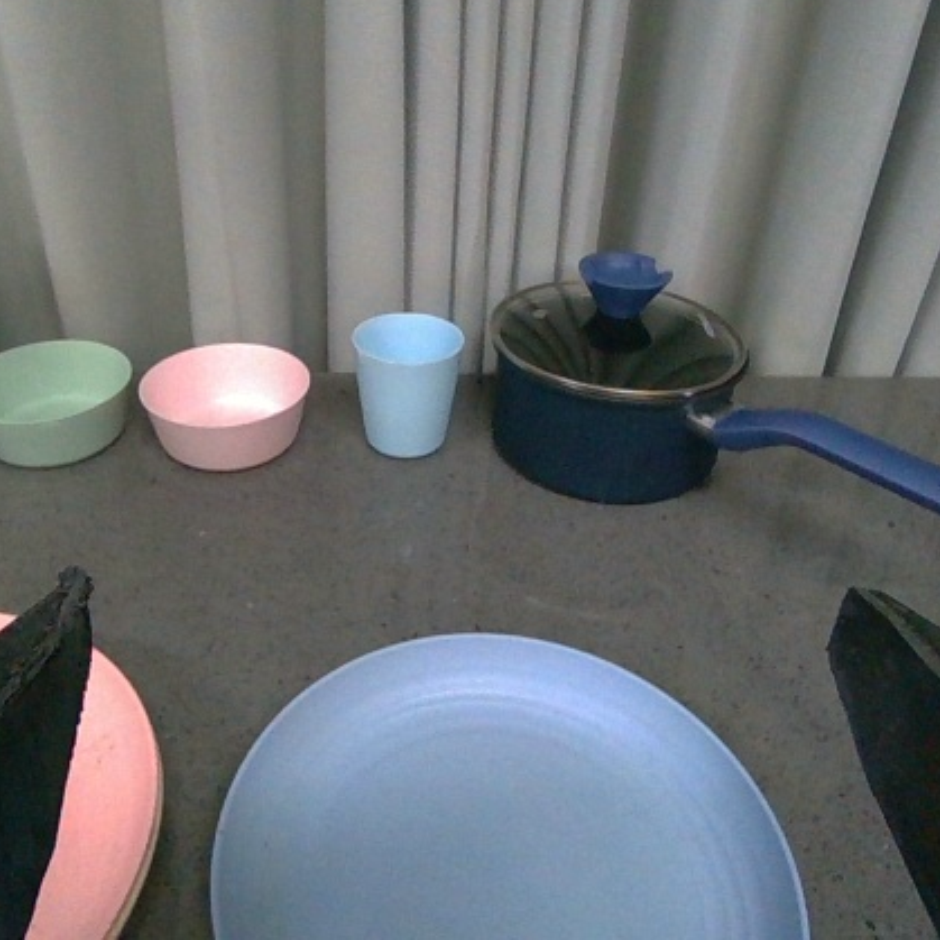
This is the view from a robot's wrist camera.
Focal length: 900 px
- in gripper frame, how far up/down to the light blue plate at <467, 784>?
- down: 26.5 centimeters
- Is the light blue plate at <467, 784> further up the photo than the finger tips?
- no
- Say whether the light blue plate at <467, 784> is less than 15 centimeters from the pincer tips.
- no
